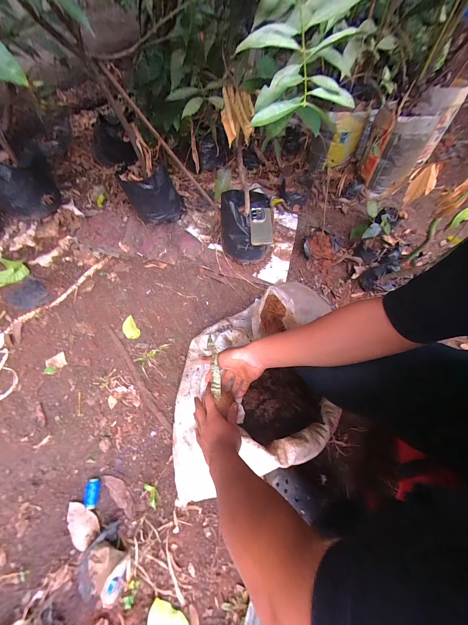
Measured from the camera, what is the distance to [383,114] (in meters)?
1.04

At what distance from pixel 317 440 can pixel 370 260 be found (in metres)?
0.74

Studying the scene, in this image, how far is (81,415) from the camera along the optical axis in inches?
25.10

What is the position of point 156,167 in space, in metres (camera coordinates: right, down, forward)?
(-0.286, -0.537, 0.870)

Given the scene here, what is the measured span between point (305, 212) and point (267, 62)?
0.65m

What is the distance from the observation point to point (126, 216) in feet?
3.37

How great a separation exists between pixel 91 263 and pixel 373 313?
3.186ft

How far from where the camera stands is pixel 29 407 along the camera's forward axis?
0.64 m

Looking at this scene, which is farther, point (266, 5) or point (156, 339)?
point (156, 339)

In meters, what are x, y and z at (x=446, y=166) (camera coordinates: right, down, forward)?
(1.402, -0.963, 1.546)

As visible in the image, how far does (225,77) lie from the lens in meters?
0.77

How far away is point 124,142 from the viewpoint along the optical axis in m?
1.09

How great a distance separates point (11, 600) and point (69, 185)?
4.736 feet

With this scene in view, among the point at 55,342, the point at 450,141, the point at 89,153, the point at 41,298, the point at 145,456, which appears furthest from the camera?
the point at 450,141

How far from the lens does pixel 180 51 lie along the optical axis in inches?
28.51

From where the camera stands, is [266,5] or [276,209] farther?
[276,209]

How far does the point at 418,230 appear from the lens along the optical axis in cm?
112.9

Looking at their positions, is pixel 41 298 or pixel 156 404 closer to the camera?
pixel 156 404

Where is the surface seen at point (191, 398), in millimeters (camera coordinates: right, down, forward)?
(-109, 222, 603)

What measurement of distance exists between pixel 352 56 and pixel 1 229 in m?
1.34

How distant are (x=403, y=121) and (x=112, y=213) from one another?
131.1 centimetres

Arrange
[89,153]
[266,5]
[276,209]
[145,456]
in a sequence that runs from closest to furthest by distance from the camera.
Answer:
[266,5]
[145,456]
[276,209]
[89,153]

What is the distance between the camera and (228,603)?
460 mm
